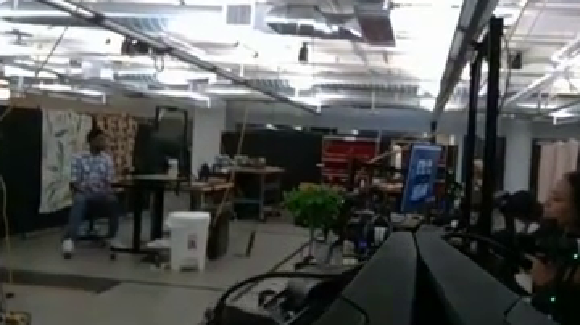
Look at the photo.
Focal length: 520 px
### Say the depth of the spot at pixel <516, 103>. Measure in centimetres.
Roughly 511.9 cm.

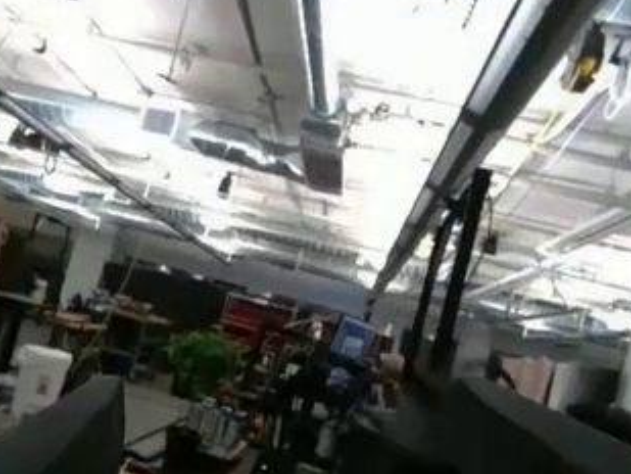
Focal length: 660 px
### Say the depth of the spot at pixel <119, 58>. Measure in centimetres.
Roughly 468.0 cm.

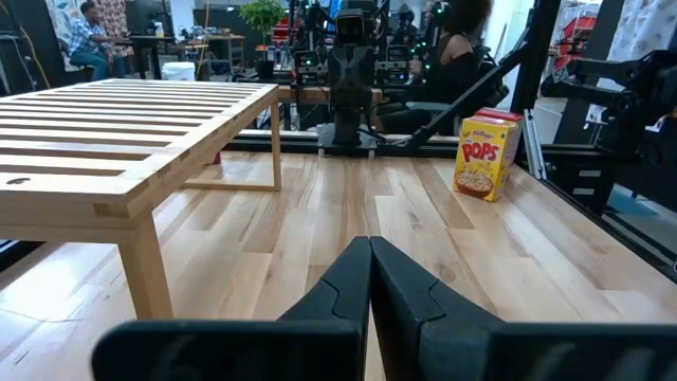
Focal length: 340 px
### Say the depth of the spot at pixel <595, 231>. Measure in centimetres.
Roughly 48.3 cm.

